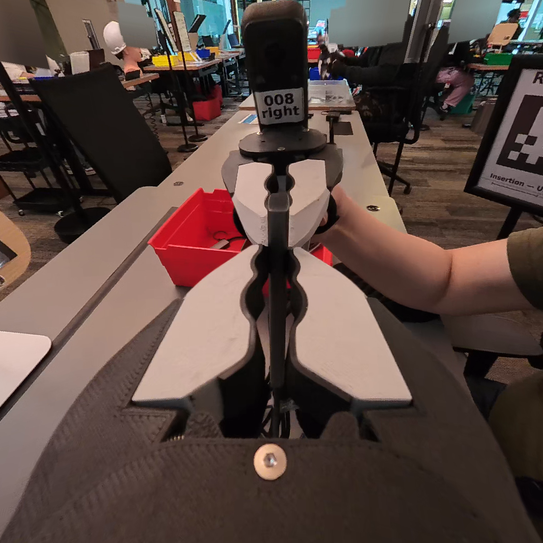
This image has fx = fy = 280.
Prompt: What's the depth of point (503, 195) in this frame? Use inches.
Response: 27.1 in

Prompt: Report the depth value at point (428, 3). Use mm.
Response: 1350 mm

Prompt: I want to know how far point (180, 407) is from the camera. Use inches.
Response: 2.5 in

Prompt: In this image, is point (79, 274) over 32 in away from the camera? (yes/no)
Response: no

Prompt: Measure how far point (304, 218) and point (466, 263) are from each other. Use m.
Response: 0.325 m

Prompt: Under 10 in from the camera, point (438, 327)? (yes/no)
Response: no

